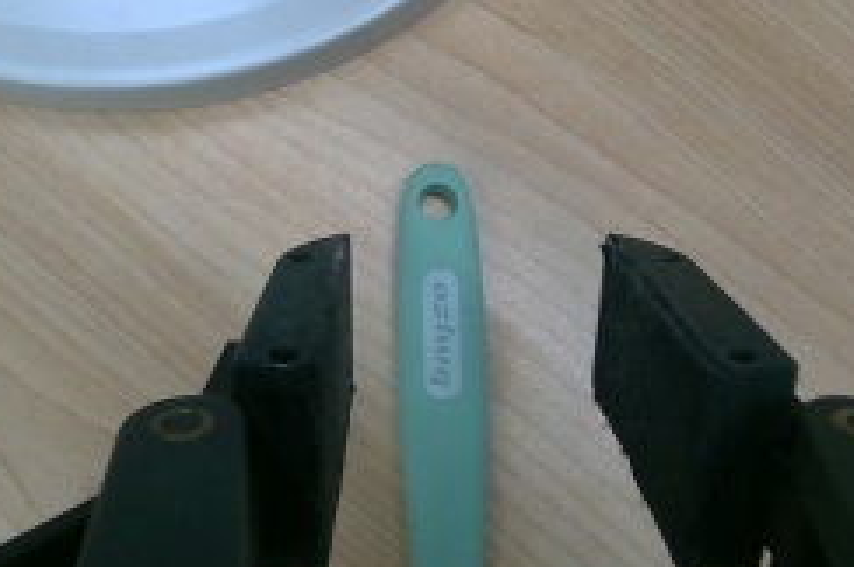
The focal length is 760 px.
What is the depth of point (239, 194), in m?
0.16
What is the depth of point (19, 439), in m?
0.15
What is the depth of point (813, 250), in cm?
16.0
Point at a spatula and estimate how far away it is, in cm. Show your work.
Location: (446, 407)
Edge pixels: (400, 416), (488, 416)
Span in pixels = 488 - 400 = 88 px
Actual span: about 1.7 cm
Distance = focal length * actual span / span in pixels = 760 * 1.7 / 88 = 14.7 cm
